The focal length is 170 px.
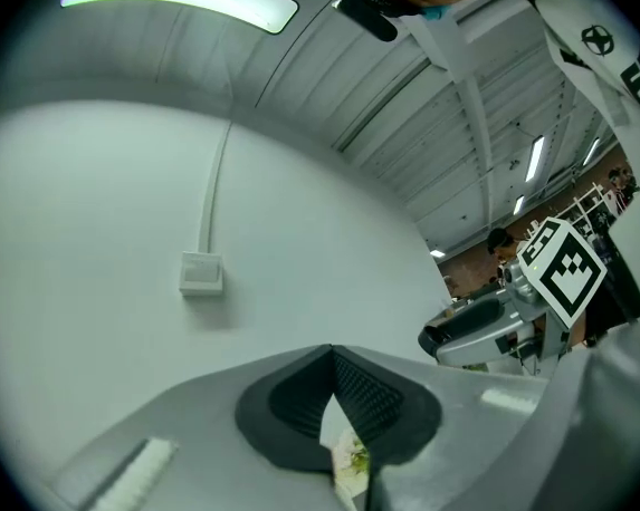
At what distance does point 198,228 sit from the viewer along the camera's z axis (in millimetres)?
380

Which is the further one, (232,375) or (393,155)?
(393,155)

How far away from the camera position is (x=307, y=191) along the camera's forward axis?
0.75 meters

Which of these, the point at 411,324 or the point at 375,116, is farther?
the point at 375,116

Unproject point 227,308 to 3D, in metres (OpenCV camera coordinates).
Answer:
(-0.205, 0.115, 0.339)

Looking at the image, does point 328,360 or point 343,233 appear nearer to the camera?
point 328,360

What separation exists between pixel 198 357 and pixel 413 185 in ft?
8.47

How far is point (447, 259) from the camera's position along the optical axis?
488.9 cm

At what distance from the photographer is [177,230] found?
34.4 centimetres

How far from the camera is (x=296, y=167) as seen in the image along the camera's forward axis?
2.641 ft

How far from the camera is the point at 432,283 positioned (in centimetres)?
124.1

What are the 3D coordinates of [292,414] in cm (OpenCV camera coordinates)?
(-1.4, 7.2, 5.9)

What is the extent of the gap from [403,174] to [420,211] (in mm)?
1084

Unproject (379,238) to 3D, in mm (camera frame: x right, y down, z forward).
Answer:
(355, -106, 975)

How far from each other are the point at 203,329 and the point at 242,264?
0.584 ft

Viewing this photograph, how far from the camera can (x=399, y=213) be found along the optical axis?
5.231ft

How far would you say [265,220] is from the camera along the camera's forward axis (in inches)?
20.61

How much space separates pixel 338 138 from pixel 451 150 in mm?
1464

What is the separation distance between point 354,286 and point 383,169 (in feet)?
5.36

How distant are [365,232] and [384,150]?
116.3 cm

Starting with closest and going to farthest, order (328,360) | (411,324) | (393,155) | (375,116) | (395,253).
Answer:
(328,360)
(411,324)
(395,253)
(375,116)
(393,155)

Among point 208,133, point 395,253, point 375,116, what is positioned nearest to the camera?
point 208,133

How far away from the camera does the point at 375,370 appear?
67mm
